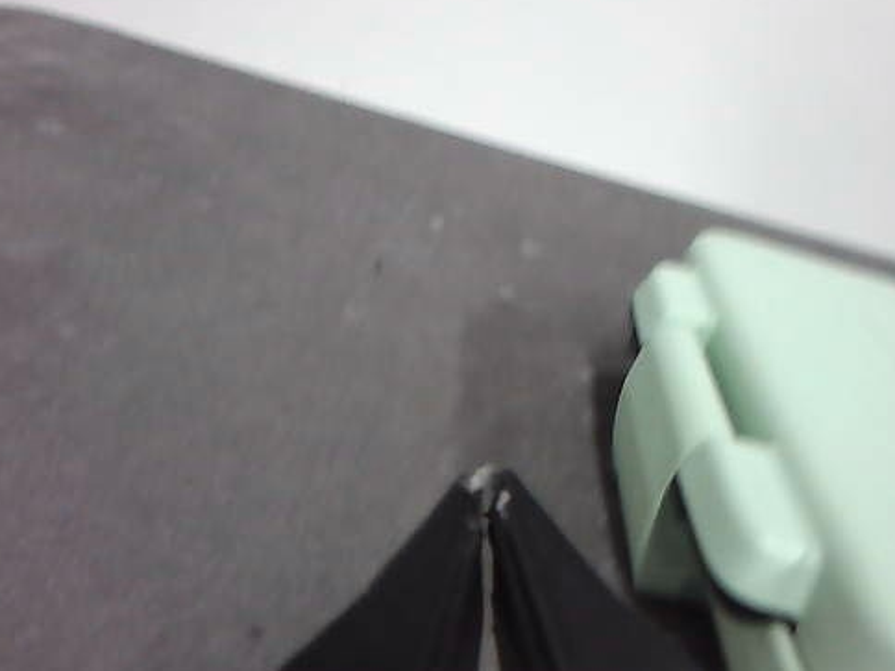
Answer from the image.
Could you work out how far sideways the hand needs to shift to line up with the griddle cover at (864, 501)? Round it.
Right: 11 cm.
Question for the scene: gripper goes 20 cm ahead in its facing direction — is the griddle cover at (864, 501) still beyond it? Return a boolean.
False
